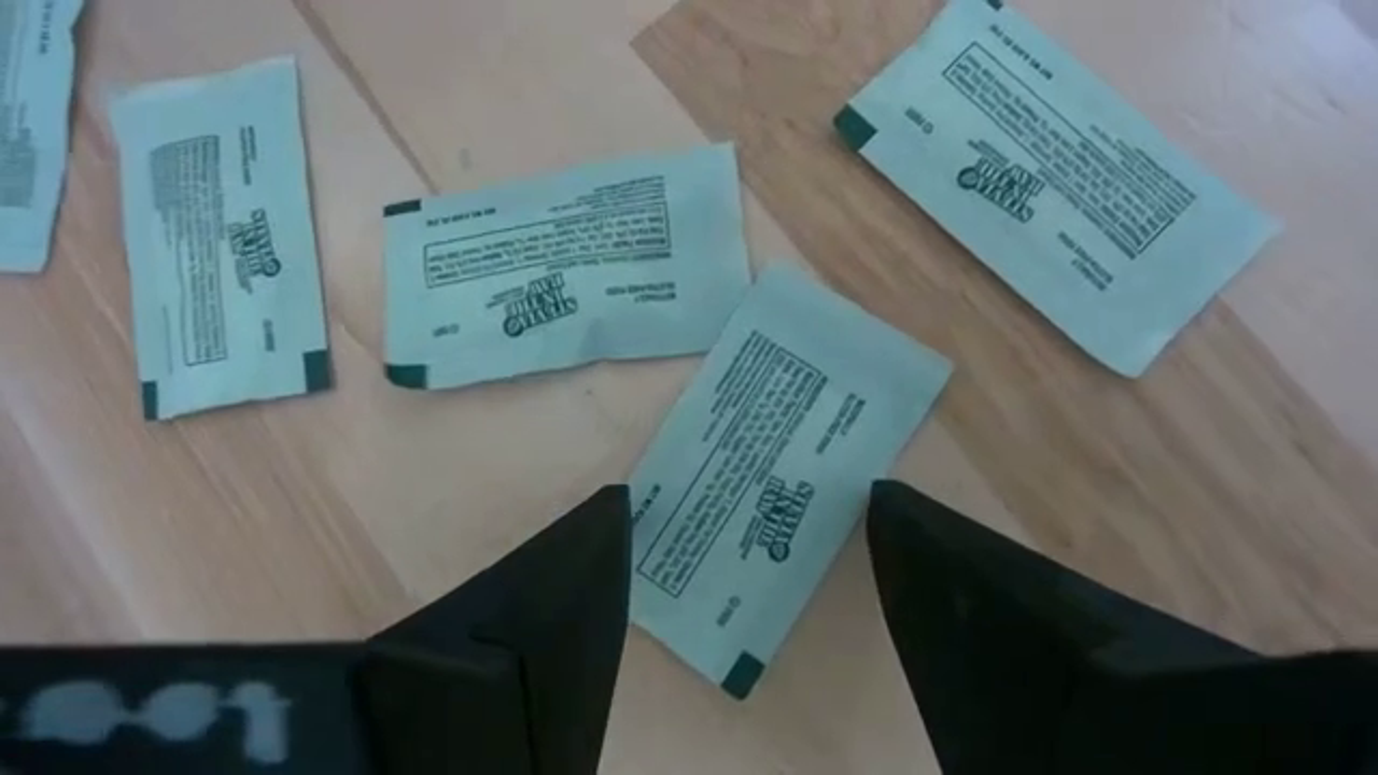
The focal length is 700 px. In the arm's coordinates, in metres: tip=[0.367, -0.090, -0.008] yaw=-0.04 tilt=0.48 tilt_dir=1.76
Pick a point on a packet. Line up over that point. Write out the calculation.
Packet: pixel (814, 388)
Spot straight below the gripper: (758, 514)
Offset right in the picture ≈ 0.009 m
Offset up in the picture ≈ 0.020 m
Picture right, in the arm's axes = (cos(yaw), sin(yaw)) = (cos(-0.04), sin(-0.04)) = (0.999, -0.040)
Picture up, in the arm's axes = (-sin(yaw), cos(yaw)) = (0.040, 0.999)
Move = offset right × picture right + offset up × picture up = 0.009 × (0.999, -0.040) + 0.020 × (0.040, 0.999) = (0.010, 0.020) m
Target = tip + move = (0.367, -0.090) + (0.010, 0.020) = (0.377, -0.070) m
Distance to move = √(0.010² + 0.020²) = 0.022 m
Lined up to begin with (within 0.02 m)? 0.022 ≥ 0.02, so no
